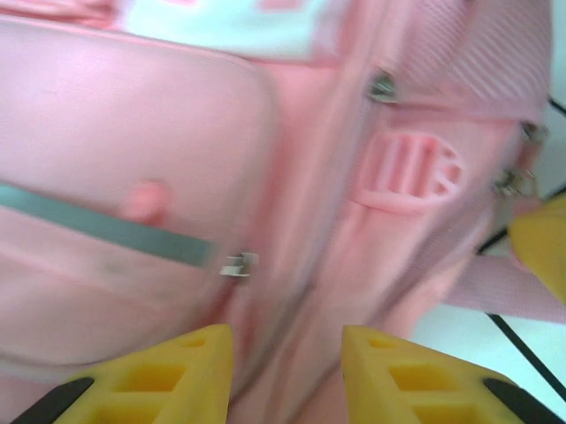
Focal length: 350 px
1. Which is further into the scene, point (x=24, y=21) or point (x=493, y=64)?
point (x=24, y=21)
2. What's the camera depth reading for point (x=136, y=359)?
0.073 metres
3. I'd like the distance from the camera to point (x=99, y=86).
0.162 metres
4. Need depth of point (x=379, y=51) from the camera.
0.152 metres
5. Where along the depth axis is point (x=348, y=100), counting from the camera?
0.147 metres
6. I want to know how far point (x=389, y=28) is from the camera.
0.155 metres
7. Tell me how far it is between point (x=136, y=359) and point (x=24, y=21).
0.198 metres
